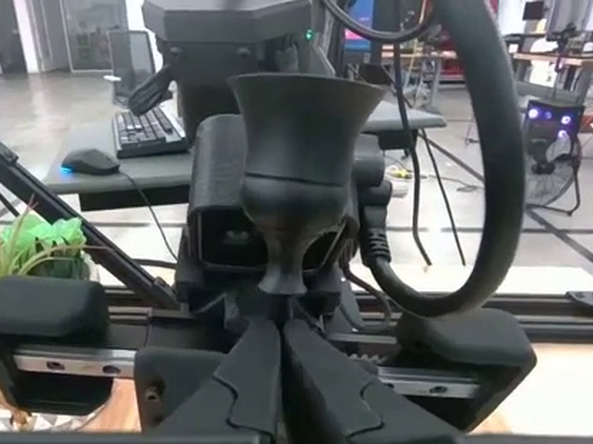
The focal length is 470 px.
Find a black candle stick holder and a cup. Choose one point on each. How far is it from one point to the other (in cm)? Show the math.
Black candle stick holder: pixel (297, 129), depth ≈ 10.2 cm
Cup: pixel (276, 286), depth ≈ 11.4 cm
Offset across the image ≈ 3.5 cm
Depth offset = 11.4 - 10.2 = 1.2 cm
Total distance = sqrt(offset across the image^2 + depth offset^2) = sqrt(3.5^2 + 1.2^2) = 3.7 cm
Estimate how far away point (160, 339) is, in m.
0.155
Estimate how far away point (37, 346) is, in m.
0.166
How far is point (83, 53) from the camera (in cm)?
502.9
